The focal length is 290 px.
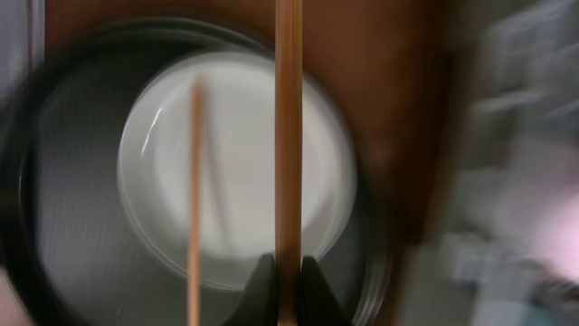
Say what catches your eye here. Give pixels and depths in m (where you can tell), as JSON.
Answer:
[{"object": "plate", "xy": [241, 172], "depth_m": 0.258}, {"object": "wooden chopstick", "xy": [289, 127]}]

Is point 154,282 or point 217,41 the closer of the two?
point 217,41

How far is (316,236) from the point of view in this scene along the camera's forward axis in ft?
0.826

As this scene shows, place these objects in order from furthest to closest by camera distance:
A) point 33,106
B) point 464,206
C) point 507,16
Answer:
point 33,106
point 464,206
point 507,16

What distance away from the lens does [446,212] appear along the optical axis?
0.239 meters

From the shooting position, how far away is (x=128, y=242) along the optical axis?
28.7cm

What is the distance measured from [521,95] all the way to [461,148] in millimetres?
52

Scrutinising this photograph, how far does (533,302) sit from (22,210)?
18.60 inches

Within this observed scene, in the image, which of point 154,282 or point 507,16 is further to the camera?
point 154,282

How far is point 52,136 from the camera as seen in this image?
28.0 cm

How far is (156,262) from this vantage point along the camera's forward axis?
0.285 meters

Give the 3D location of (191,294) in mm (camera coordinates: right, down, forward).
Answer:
(-93, 130, 286)

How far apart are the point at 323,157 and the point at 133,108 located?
0.173 metres

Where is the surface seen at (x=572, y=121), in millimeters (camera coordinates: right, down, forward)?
(199, -28, 203)

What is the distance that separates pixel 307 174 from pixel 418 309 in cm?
15.4

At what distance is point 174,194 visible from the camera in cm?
27.0

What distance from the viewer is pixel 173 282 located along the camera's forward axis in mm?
287

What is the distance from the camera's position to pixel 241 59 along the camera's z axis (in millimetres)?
230
